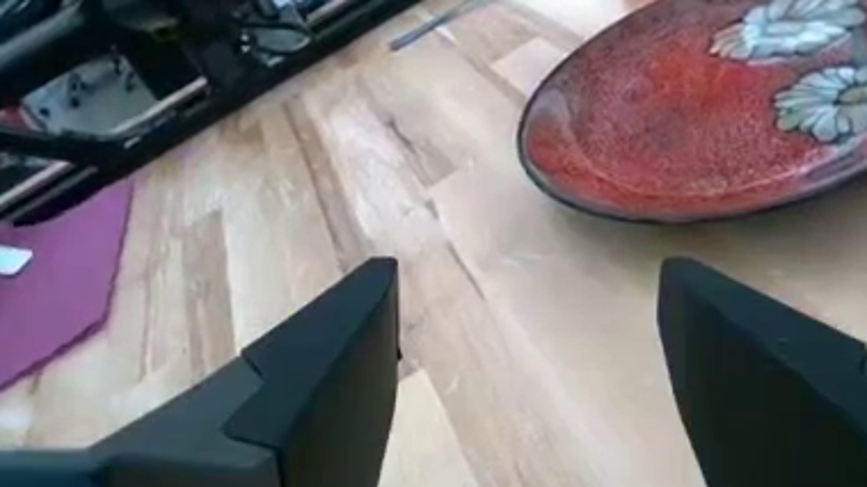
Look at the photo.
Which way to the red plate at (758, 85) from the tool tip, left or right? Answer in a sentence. It's right for the red plate.
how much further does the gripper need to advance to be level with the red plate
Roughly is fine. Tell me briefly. Roughly 10 inches ahead of the tips.
